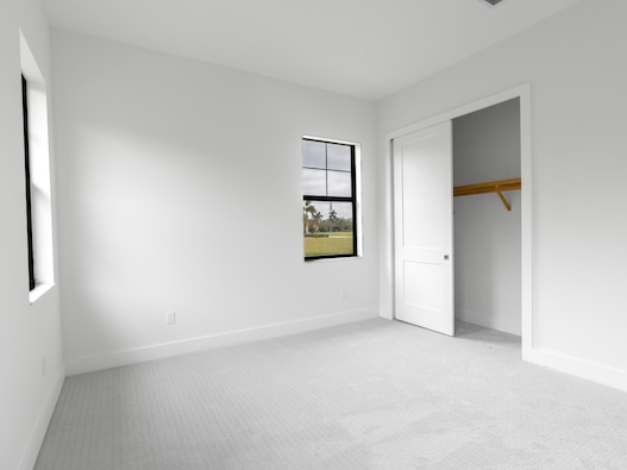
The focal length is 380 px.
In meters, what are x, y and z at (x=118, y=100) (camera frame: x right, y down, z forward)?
(-1.62, -1.12, 3.24)

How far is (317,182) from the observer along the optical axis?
4.39 metres

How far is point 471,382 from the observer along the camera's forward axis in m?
2.66

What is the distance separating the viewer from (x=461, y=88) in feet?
11.7

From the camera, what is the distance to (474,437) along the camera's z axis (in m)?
1.96

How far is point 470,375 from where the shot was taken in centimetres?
279

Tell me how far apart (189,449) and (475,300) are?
134 inches

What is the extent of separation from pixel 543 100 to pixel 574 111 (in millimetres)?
266

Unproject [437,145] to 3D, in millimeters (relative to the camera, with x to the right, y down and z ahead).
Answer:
(1288, -925, 3872)

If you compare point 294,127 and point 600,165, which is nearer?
point 600,165

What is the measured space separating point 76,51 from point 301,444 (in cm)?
332

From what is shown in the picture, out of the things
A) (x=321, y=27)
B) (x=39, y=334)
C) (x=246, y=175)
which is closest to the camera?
(x=39, y=334)

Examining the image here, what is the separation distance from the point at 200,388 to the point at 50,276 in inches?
51.8

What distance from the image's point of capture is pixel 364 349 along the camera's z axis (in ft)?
11.4

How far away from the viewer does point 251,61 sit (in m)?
3.59

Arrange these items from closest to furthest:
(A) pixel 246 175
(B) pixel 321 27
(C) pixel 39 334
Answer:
(C) pixel 39 334
(B) pixel 321 27
(A) pixel 246 175

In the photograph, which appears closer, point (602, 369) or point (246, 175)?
point (602, 369)

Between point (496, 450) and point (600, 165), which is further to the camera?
point (600, 165)

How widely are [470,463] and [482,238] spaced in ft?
9.42

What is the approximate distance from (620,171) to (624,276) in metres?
0.71

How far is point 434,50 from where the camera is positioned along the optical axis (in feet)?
11.0

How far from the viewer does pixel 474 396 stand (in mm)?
2435

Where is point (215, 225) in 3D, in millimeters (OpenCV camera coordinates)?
(-920, -89, 3632)
